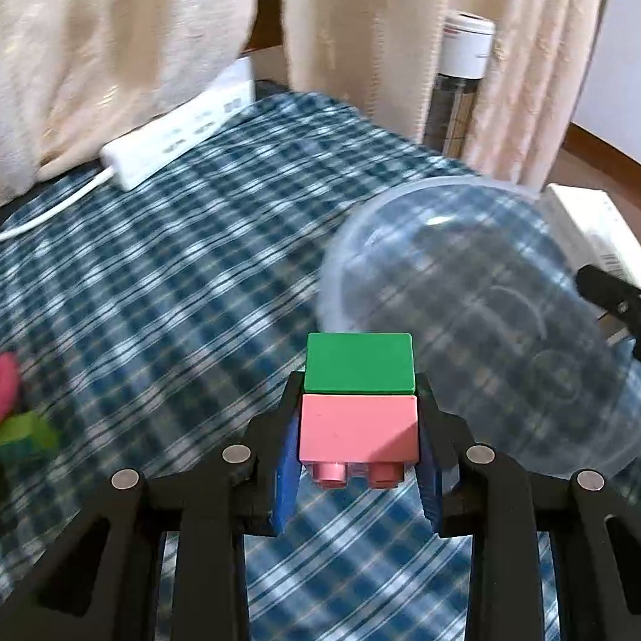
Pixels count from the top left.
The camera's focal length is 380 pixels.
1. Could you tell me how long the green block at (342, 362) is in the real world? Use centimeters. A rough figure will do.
3 cm
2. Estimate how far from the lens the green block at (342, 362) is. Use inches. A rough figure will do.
4 in
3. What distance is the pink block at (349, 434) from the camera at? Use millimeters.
95 mm
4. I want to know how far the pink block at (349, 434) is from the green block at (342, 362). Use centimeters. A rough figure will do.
2 cm
